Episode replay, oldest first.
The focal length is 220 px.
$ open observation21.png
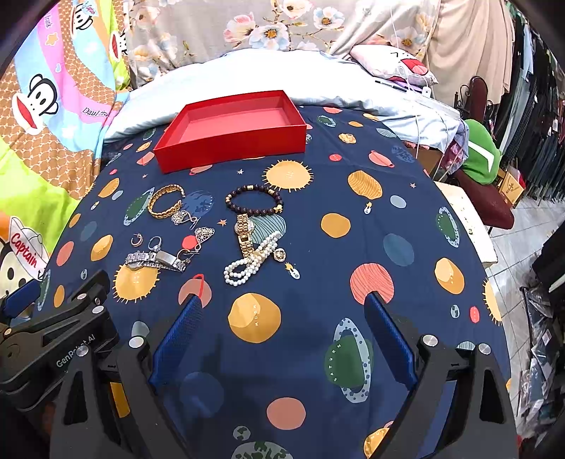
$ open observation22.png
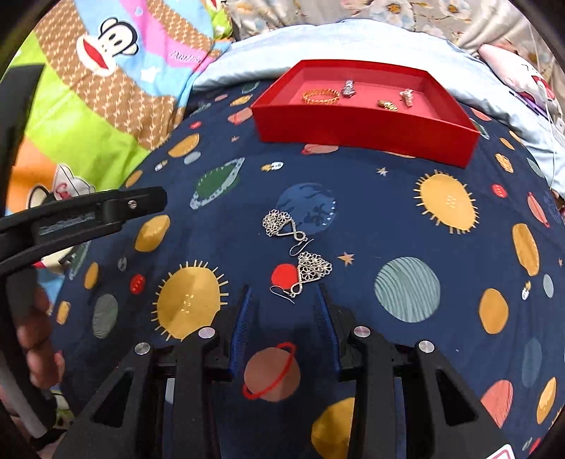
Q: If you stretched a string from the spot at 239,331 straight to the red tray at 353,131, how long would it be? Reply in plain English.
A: 0.201 m or so.
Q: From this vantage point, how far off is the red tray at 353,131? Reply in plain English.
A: Somewhere near 0.192 m.
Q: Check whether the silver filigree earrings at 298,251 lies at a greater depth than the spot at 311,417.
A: yes
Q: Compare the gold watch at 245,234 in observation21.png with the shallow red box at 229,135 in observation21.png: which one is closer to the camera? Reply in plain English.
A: The gold watch, it seems.
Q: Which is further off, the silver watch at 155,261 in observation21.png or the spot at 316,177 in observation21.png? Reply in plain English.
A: I'd go with the spot at 316,177 in observation21.png.
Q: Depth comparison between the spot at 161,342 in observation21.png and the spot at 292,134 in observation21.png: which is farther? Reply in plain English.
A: The spot at 292,134 in observation21.png is further away.
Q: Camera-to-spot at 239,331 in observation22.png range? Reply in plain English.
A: Its depth is about 0.081 m.
